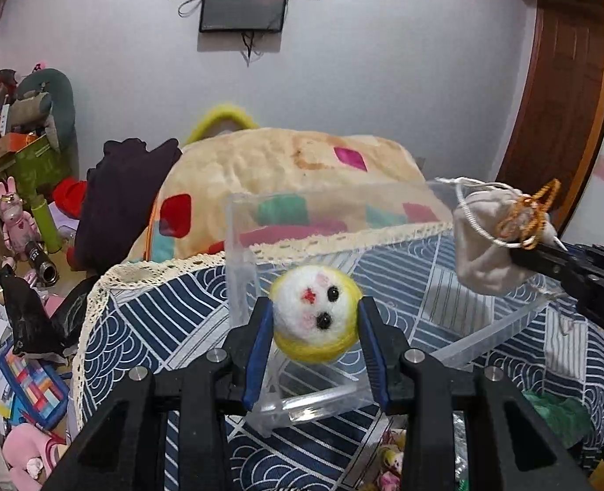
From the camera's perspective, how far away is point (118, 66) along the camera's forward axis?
0.896m

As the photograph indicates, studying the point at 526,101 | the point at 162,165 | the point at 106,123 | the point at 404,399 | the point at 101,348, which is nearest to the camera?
the point at 404,399

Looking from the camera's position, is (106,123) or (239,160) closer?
(239,160)

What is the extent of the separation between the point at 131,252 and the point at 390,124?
1.545m

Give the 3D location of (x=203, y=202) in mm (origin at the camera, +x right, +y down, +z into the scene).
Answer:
(-194, -83, 504)

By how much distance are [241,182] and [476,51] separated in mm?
1862

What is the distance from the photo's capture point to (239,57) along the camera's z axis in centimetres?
106.7

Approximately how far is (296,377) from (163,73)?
56.72 inches

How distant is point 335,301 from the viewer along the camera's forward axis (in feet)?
0.378

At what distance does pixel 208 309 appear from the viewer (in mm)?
211

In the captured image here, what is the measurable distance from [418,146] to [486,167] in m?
0.831

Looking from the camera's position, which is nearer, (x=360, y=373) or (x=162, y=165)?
(x=360, y=373)

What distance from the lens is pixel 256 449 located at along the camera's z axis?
0.435 feet

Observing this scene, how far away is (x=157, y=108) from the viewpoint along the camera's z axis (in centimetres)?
112.2

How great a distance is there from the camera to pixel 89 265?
448mm

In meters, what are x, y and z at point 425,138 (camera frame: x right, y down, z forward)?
(0.830, -0.719, 1.586)

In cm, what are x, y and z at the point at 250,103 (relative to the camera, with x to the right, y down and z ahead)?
(-27.6, -72.9, 124.4)

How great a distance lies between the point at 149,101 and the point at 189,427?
1.503 meters

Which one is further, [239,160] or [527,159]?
[527,159]

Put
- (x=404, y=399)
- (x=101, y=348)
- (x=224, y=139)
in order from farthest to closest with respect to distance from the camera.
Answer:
1. (x=224, y=139)
2. (x=101, y=348)
3. (x=404, y=399)

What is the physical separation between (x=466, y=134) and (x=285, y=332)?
2119mm

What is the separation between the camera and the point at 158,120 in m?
1.162

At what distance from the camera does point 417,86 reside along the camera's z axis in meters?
1.327
